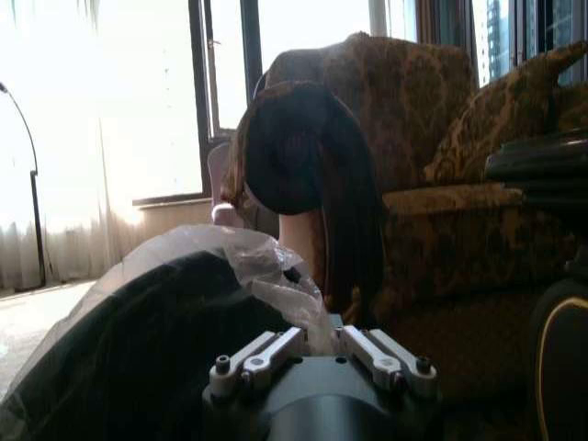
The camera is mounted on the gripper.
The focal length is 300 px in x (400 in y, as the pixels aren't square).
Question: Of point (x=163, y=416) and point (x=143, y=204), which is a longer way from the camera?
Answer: Point (x=143, y=204), it's more distant.

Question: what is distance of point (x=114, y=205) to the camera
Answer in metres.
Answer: 2.8m from the camera.

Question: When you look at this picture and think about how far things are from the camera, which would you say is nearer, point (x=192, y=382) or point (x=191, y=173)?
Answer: The nearer one is point (x=192, y=382).

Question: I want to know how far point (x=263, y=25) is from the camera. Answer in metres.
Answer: Roughly 3.2m.

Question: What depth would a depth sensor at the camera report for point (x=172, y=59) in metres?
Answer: It's 3.1m away.

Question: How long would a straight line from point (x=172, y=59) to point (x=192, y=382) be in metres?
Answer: About 3.4m.

